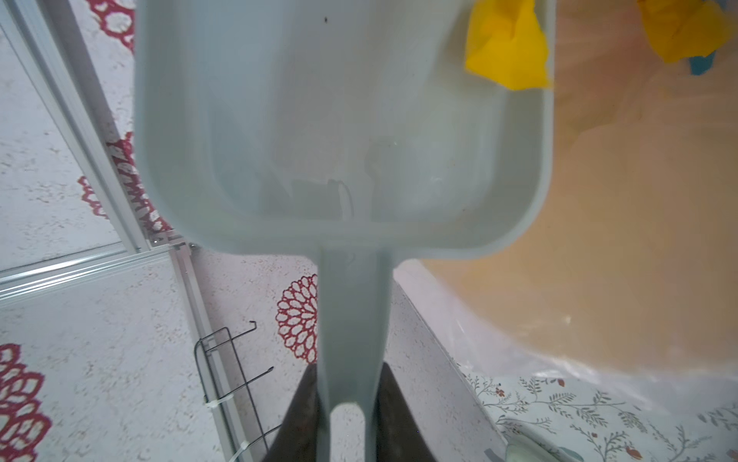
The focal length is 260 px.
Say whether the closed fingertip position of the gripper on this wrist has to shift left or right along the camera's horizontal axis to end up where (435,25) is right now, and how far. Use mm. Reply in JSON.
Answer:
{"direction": "right", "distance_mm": 31}

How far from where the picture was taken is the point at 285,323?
50.2 cm

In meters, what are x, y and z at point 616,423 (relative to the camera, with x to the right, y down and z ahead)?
(0.310, 0.207, 0.297)

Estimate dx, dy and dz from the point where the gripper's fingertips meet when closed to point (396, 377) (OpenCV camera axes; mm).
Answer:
(98, 218, 411)

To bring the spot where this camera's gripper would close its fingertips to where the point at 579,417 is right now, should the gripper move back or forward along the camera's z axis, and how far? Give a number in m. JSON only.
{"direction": "forward", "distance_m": 0.234}

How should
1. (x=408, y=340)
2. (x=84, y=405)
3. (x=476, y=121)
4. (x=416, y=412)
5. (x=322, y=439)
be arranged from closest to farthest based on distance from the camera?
(x=322, y=439) → (x=476, y=121) → (x=84, y=405) → (x=416, y=412) → (x=408, y=340)

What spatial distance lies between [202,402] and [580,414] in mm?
518

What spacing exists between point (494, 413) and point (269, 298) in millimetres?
444

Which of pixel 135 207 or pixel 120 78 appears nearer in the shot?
pixel 120 78

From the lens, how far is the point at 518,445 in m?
0.38

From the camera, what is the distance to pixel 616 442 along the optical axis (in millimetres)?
302

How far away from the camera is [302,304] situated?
0.53m

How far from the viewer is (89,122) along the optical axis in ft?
0.97

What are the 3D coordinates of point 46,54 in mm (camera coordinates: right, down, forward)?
(-285, -157, 245)

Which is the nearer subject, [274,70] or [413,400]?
[274,70]

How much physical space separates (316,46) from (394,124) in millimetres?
35

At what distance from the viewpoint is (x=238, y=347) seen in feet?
1.48

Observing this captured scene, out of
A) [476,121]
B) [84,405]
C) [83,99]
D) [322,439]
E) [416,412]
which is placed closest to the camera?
[322,439]

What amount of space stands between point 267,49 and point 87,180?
41.5 centimetres

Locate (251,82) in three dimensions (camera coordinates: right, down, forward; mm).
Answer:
(-32, -46, 86)

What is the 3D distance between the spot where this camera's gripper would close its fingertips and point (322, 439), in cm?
2.3

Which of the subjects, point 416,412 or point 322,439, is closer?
point 322,439

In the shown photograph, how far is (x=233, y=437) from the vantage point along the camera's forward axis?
36.2 cm

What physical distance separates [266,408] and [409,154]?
0.46m

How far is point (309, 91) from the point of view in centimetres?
9.0

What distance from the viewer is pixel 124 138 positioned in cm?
34.4

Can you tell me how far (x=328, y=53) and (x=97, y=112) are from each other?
37.0cm
